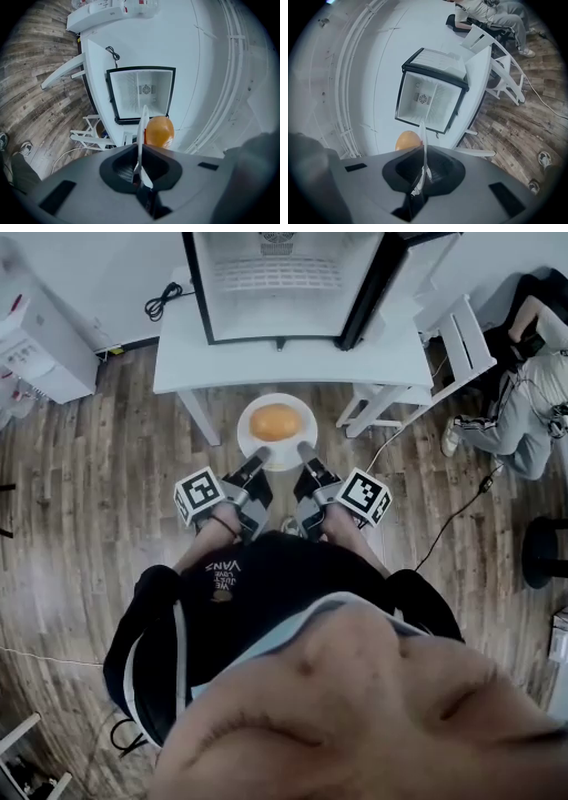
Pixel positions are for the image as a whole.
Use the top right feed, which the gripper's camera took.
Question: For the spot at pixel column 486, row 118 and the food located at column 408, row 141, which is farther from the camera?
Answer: The spot at pixel column 486, row 118

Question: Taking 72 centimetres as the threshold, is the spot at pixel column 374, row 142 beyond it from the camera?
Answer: Yes

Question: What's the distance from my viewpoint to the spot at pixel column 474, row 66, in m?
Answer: 0.361 metres

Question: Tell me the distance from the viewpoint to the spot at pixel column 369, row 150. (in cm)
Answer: 176.2 centimetres

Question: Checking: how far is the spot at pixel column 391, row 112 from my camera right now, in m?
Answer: 1.252 metres

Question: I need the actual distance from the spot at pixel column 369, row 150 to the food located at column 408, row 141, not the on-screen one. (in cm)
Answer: 291.7 centimetres

